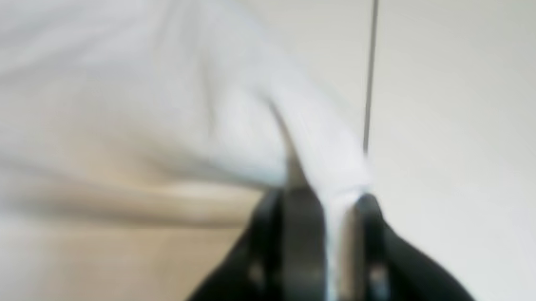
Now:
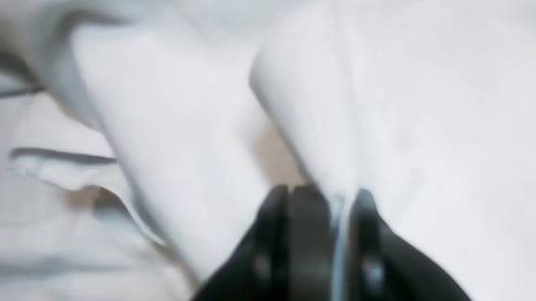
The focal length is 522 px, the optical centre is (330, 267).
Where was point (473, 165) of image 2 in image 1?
out of view
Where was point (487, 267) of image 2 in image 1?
out of view
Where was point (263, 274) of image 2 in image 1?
on the gripper
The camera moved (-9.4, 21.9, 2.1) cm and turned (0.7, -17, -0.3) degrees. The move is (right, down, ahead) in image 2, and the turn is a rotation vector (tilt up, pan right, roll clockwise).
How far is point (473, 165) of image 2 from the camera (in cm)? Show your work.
Same point in image 1: out of view, so can't triangulate
Depth ≈ 15.6 cm
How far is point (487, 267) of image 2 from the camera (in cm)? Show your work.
Same point in image 1: out of view, so can't triangulate
Depth ≈ 15.1 cm
